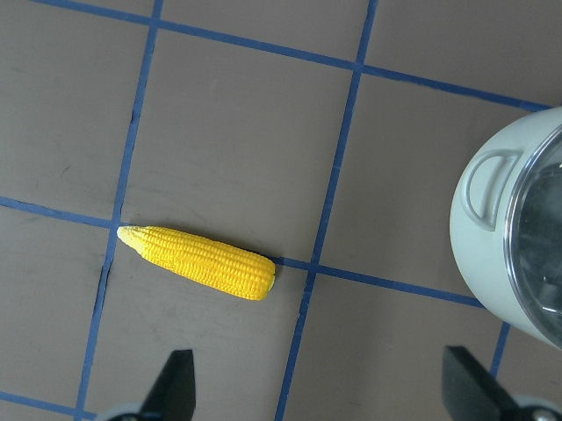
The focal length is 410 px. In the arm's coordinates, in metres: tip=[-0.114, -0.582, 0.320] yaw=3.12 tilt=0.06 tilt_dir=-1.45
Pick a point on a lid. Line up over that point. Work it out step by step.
Lid: at (533, 228)
Going straight down, the gripper lands at: (296, 248)
Gap right in the image ≈ 0.254 m
Gap up in the image ≈ 0.024 m
Image right, in the arm's axes = (cos(yaw), sin(yaw)) = (cos(3.12), sin(3.12)) = (-1.000, 0.022)
Image up, in the arm's axes = (-sin(yaw), cos(yaw)) = (-0.022, -1.000)
Move = gap right · image right + gap up · image up = 0.254 · (-1.000, 0.022) + 0.024 · (-0.022, -1.000) = (-0.255, -0.018) m
New position = tip + move = (-0.114, -0.582) + (-0.255, -0.018) = (-0.369, -0.600) m
Length of the move = √((-0.255)² + (-0.018)²) = 0.256 m
Lined up before the move (within 0.02 m)? 0.256 ≥ 0.02, so no
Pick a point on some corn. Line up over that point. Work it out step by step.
Corn: at (239, 272)
Going straight down, the gripper lands at: (296, 248)
Gap right in the image ≈ -0.064 m
Gap up in the image ≈ -0.019 m
Image right, in the arm's axes = (cos(yaw), sin(yaw)) = (cos(3.12), sin(3.12)) = (-1.000, 0.022)
Image up, in the arm's axes = (-sin(yaw), cos(yaw)) = (-0.022, -1.000)
Move = gap right · image right + gap up · image up = -0.064 · (-1.000, 0.022) + (-0.019) · (-0.022, -1.000) = (0.064, 0.018) m
New position = tip + move = (-0.114, -0.582) + (0.064, 0.018) = (-0.050, -0.564) m
Length of the move = √(0.064² + 0.018²) = 0.066 m
Lined up before the move (within 0.02 m)? 0.066 ≥ 0.02, so no
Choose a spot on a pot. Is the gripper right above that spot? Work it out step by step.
Pot: at (506, 210)
Going straight down, the gripper lands at: (296, 248)
Gap right in the image ≈ 0.175 m
Gap up in the image ≈ 0.049 m
Image right, in the arm's axes = (cos(yaw), sin(yaw)) = (cos(3.12), sin(3.12)) = (-1.000, 0.022)
Image up, in the arm's axes = (-sin(yaw), cos(yaw)) = (-0.022, -1.000)
Move = gap right · image right + gap up · image up = 0.175 · (-1.000, 0.022) + 0.049 · (-0.022, -1.000) = (-0.176, -0.045) m
New position = tip + move = (-0.114, -0.582) + (-0.176, -0.045) = (-0.290, -0.627) m
Length of the move = √((-0.176)² + (-0.045)²) = 0.182 m
Lined up (within 0.02 m)? 0.182 ≥ 0.02, so no
